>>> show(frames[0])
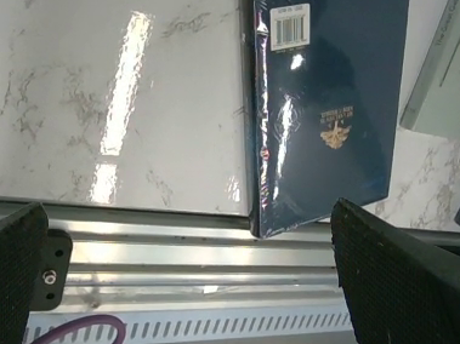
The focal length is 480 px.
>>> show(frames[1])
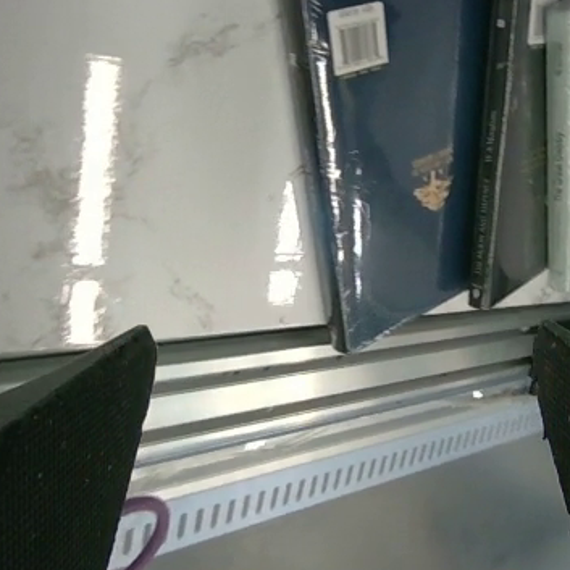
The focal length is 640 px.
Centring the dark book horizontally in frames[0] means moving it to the left.
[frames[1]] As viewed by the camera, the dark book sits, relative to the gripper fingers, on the right.
